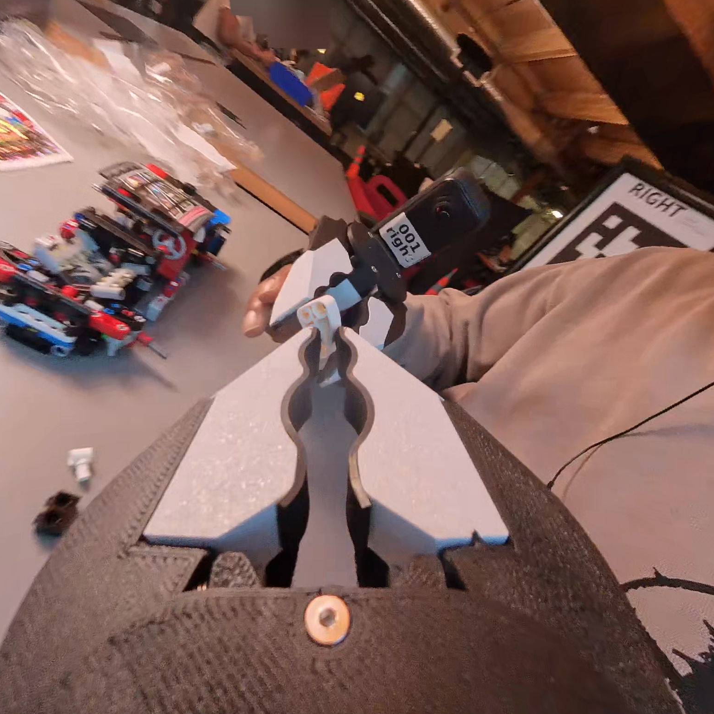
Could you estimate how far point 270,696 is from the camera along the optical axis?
1.64 inches

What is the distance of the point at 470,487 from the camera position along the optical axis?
75mm

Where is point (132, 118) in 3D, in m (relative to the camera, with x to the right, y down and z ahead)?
(-0.256, -0.268, 0.409)

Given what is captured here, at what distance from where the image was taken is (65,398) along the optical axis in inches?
7.56

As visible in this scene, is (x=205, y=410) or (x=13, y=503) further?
(x=13, y=503)

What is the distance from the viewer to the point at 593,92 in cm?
501.1

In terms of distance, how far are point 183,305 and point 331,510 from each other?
213mm

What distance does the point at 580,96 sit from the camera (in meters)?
5.25

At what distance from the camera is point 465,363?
484 millimetres

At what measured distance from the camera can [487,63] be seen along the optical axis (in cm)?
372.2

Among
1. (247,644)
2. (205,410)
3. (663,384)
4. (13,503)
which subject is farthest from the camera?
(663,384)

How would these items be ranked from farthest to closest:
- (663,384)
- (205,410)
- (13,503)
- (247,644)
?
1. (663,384)
2. (13,503)
3. (205,410)
4. (247,644)

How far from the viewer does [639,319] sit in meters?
0.33

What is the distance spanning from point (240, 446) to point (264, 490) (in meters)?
0.01

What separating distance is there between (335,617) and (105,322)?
8.92 inches

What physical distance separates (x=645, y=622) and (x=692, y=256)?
12.02 inches

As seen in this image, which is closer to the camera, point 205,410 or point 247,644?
point 247,644

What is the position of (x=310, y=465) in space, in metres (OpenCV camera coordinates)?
(-0.038, 0.085, 0.283)

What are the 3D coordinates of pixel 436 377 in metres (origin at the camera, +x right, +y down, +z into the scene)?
(0.100, 0.029, 0.492)

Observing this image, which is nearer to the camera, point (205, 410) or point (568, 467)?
point (205, 410)

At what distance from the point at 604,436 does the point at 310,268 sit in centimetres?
24.4

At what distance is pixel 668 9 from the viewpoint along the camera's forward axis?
3077 millimetres

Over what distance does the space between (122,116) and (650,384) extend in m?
0.57
